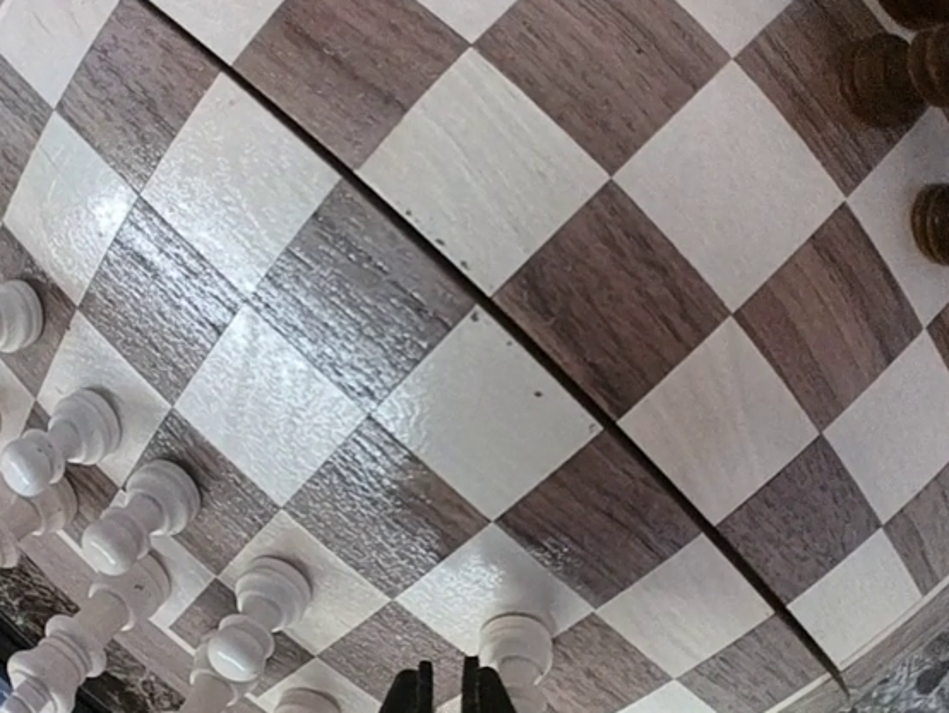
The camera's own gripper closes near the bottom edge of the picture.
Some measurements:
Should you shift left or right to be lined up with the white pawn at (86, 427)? left
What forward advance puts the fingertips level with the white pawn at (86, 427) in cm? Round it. 3
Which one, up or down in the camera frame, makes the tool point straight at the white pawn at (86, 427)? up
